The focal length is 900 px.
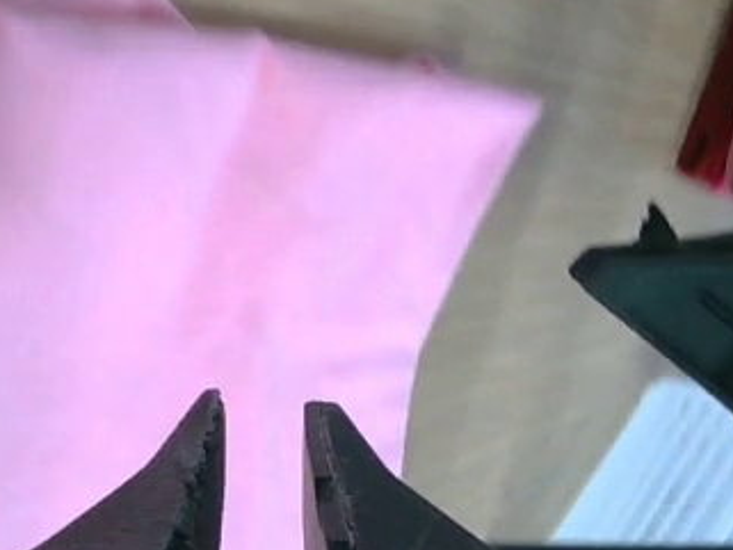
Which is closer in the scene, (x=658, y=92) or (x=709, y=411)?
(x=658, y=92)

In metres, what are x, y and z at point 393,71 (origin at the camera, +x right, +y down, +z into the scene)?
(0.009, -0.067, 0.301)

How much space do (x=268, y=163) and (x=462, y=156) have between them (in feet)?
0.296

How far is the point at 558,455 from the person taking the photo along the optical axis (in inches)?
24.56

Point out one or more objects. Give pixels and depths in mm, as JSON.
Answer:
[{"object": "basket", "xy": [674, 468], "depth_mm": 733}]

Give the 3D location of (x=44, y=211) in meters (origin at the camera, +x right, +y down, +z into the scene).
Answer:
(-0.079, -0.016, 0.214)

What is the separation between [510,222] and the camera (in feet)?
1.415

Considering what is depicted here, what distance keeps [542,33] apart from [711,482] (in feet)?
1.819

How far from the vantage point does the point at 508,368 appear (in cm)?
49.8

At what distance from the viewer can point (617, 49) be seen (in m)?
0.447

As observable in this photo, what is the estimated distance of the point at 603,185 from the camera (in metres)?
0.499

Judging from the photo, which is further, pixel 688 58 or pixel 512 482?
pixel 512 482

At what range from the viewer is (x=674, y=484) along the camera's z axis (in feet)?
2.458

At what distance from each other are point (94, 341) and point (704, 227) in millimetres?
538

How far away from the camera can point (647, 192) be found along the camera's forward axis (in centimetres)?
55.5

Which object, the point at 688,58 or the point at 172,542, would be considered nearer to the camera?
the point at 172,542

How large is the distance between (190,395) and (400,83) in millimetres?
123

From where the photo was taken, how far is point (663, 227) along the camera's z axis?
1.140 ft
